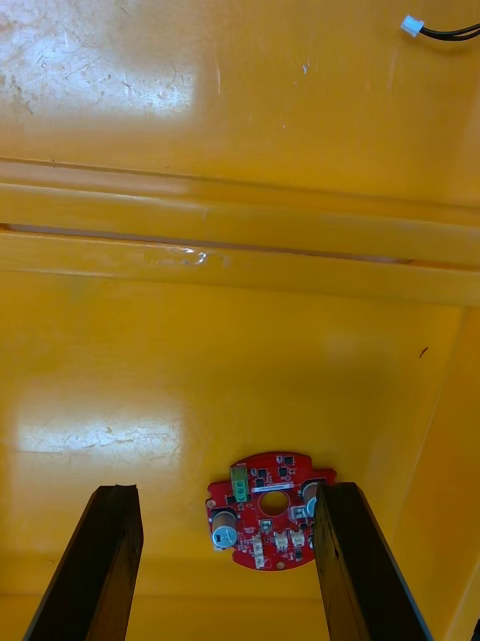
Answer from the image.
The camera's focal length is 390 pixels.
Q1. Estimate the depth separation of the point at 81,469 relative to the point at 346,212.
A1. The point at 81,469 sits deeper in the scene than the point at 346,212, by 4.4 inches.

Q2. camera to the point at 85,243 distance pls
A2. In camera coordinates, the point at 85,243 has a depth of 5.6 inches.

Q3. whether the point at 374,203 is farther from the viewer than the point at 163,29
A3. Yes.

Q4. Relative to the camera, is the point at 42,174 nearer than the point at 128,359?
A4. Yes.

